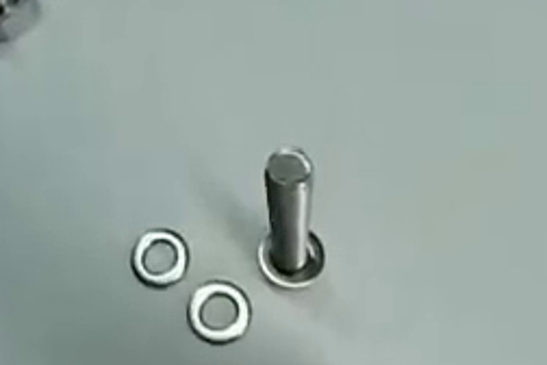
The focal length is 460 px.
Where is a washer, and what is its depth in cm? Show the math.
Pixel: (218, 290)
Opposite edges: (220, 281), (220, 344)
Size in pixels = 344 - 281 = 63 px
True size ≈ 1.9 cm
Depth = focal length * true size / size in pixels = 460 * 1.9 / 63 = 13.9 cm
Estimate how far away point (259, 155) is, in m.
0.156
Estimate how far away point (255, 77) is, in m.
0.169
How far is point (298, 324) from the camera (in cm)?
13.4
